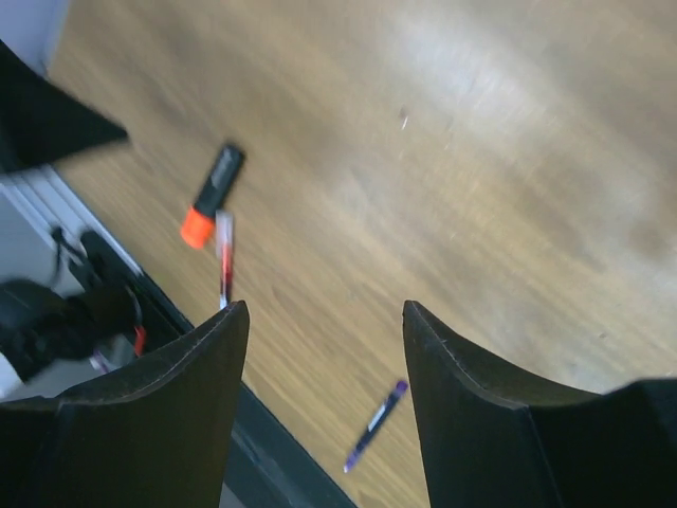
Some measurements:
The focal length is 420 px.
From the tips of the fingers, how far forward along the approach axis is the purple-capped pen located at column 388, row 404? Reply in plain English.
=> To be level with the purple-capped pen located at column 388, row 404, the gripper must still advance 53 mm.
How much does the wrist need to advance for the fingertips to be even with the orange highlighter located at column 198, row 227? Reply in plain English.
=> The forward offset of the orange highlighter located at column 198, row 227 from the gripper's fingertips along the tool axis is 197 mm.
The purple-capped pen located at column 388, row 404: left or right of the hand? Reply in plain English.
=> In the photo, the purple-capped pen located at column 388, row 404 is found to the right of the gripper.
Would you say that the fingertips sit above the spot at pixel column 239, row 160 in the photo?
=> No.
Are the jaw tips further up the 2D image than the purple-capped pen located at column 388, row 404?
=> Yes.
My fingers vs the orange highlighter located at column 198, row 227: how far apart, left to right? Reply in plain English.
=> The side-to-side move that centers the gripper on the orange highlighter located at column 198, row 227 is 129 mm left.
